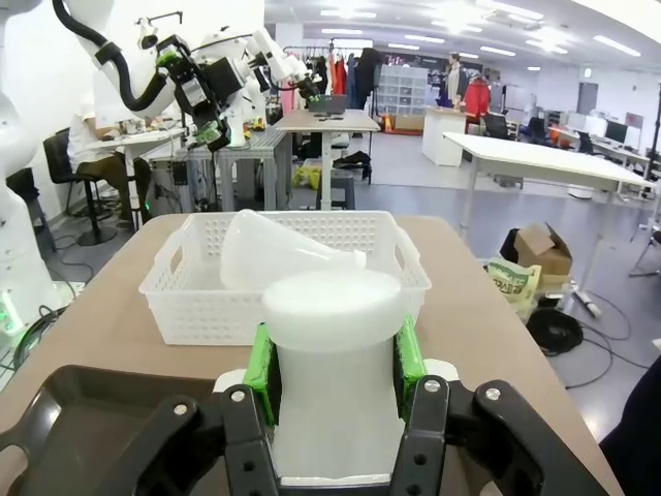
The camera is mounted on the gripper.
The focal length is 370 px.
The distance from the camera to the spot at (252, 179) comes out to 2.5 meters.
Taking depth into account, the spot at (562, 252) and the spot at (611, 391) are 0.8 meters apart.
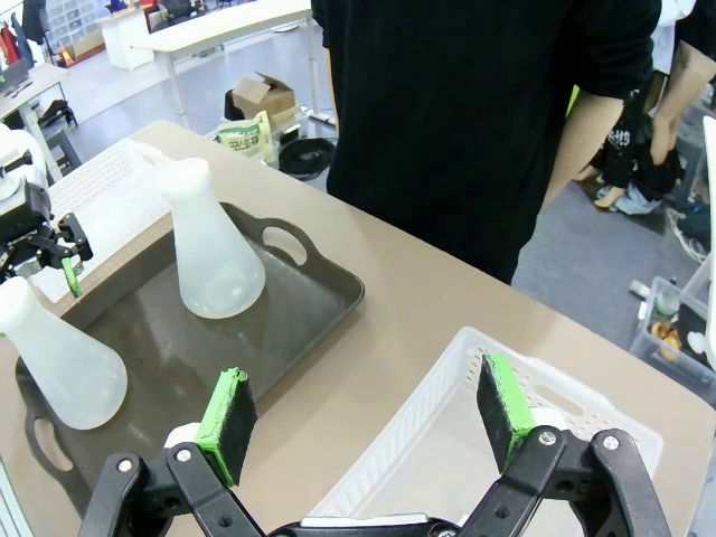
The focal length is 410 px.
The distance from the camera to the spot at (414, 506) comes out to 0.3 meters.
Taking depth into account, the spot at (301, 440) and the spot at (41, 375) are 0.3 meters apart.
